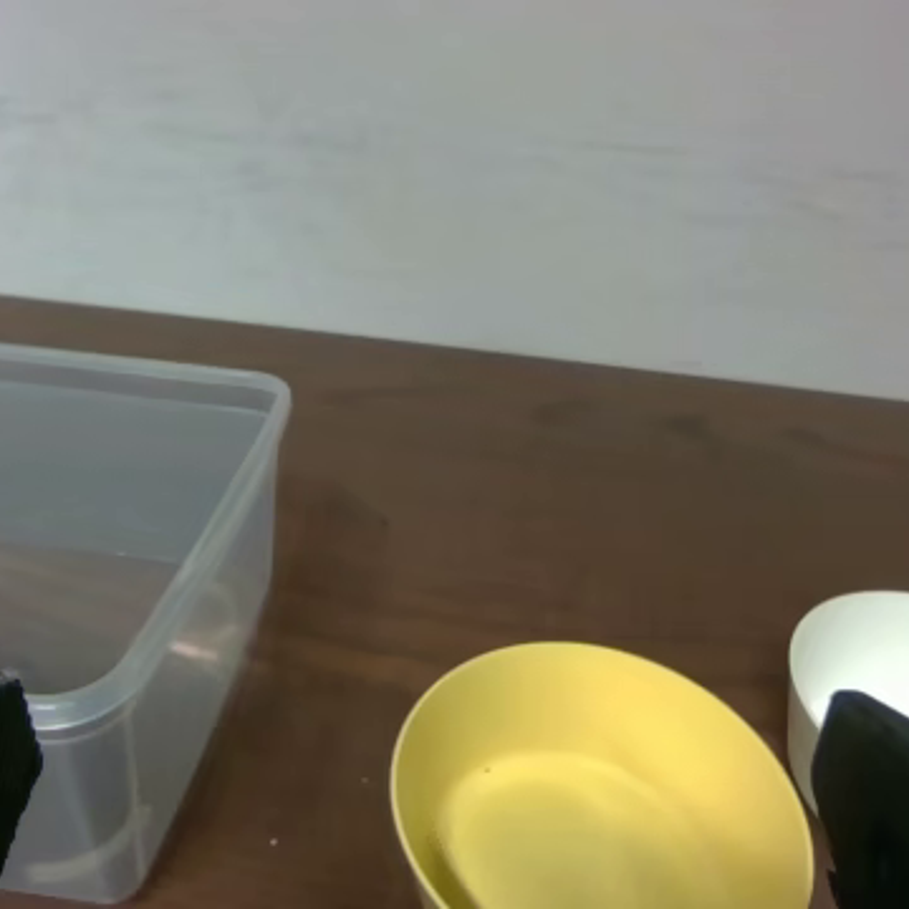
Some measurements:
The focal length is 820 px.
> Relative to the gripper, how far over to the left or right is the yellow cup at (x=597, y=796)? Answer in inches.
2.5 in right
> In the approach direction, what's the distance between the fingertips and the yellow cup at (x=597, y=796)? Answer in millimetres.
138 mm
